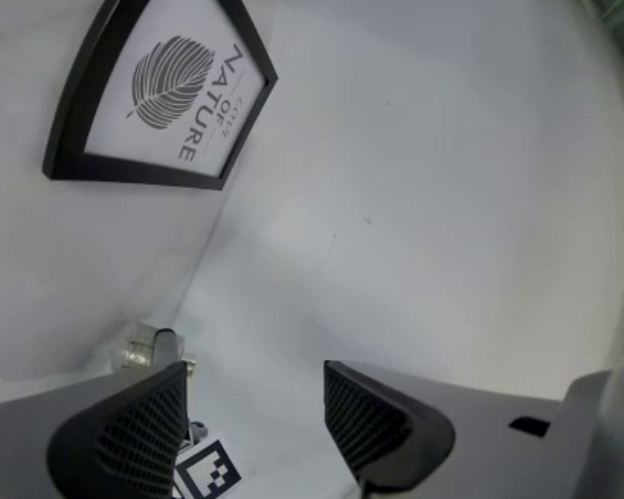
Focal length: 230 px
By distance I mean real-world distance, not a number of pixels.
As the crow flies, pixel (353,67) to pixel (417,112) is 12.1 inches.
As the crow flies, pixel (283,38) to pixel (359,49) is 9.4 inches.
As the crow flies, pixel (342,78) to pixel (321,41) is 3.8 inches.
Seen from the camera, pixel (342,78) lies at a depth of 18.7 inches.
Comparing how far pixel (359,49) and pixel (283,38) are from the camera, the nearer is pixel (283,38).
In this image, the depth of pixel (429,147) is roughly 27.4 inches.
